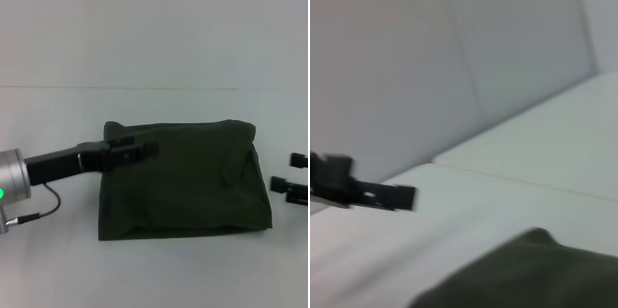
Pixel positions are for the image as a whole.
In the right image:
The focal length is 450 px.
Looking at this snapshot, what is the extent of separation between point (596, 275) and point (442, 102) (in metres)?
0.61

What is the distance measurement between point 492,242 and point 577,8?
2.649ft

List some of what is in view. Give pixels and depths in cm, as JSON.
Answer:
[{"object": "shirt", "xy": [577, 292], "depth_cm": 41.1}]

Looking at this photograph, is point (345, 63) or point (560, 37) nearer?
point (345, 63)

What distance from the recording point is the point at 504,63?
105.1 centimetres

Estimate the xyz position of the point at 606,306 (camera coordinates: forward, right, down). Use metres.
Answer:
(0.382, 0.121, 0.130)

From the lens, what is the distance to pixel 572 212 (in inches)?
21.75

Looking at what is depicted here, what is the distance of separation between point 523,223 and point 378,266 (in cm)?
18.7

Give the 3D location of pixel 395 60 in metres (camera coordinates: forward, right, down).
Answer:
(0.906, -0.133, -0.183)

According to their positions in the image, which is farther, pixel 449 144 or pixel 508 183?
pixel 449 144

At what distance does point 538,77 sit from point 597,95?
15.5 cm

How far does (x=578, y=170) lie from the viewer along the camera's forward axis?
0.67 meters

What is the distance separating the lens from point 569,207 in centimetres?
56.7

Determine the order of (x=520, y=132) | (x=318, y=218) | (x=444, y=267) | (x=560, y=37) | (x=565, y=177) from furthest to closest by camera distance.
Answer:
(x=560, y=37) > (x=520, y=132) > (x=318, y=218) > (x=565, y=177) > (x=444, y=267)

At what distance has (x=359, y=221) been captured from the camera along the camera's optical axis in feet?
2.43

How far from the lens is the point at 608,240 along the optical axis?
0.47 metres

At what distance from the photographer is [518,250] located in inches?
19.92

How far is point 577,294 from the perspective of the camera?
1.336ft
